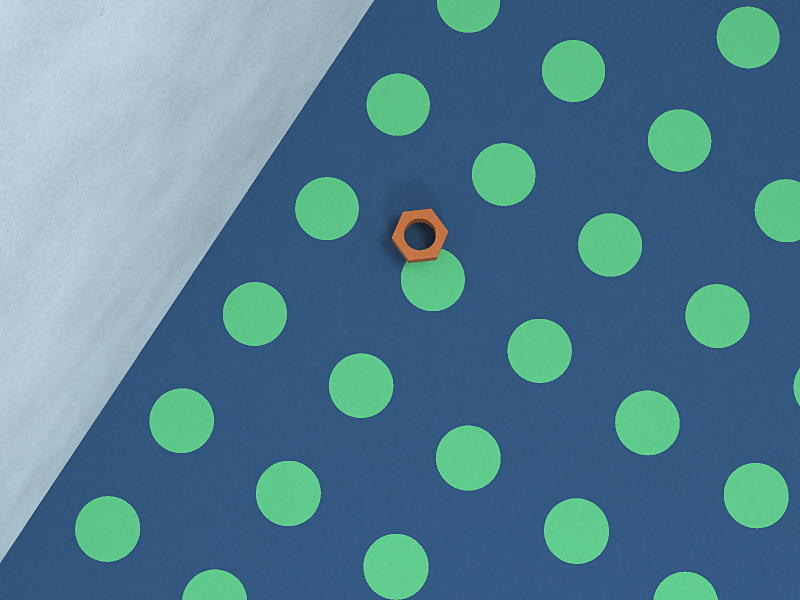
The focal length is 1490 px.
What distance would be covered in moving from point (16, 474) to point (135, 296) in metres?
0.049

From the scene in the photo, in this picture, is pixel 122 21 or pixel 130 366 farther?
pixel 130 366

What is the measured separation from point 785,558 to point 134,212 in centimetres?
19.6

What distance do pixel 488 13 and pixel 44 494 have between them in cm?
17.3

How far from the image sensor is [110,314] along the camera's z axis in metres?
0.334

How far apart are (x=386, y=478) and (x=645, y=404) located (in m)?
0.071

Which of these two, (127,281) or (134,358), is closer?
(127,281)

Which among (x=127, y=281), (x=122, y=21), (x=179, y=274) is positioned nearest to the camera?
(x=122, y=21)

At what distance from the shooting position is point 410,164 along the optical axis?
39.7 cm

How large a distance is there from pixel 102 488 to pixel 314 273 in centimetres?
7.9

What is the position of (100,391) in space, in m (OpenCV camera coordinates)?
(-0.075, 0.023, 0.375)

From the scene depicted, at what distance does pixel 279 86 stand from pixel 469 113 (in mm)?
63

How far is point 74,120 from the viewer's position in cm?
23.3

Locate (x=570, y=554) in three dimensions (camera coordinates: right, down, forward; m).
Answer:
(0.044, 0.066, 0.387)

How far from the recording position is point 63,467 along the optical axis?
0.389m

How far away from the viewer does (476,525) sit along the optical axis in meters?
0.388

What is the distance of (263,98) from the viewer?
34.7cm

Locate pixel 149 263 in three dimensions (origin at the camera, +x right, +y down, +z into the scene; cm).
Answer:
(-5.7, -0.8, 34.0)

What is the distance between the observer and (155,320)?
385 millimetres

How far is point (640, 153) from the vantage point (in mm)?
397

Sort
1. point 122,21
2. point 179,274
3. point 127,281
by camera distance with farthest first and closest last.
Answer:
1. point 179,274
2. point 127,281
3. point 122,21

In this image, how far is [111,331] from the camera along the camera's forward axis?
346 mm
